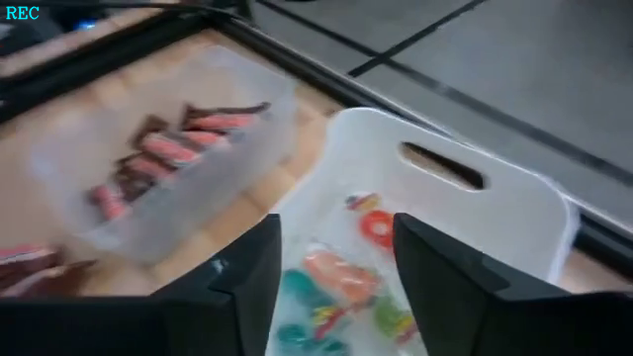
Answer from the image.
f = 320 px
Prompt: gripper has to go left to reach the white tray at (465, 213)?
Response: no

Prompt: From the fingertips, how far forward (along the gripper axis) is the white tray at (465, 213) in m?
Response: 0.090 m

